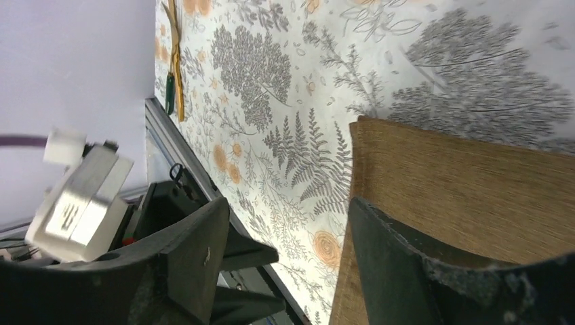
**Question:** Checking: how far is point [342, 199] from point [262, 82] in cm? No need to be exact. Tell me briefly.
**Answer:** It comes to 15 cm.

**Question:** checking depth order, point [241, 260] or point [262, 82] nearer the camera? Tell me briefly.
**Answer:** Point [241, 260] is in front.

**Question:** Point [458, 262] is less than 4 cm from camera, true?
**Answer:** no

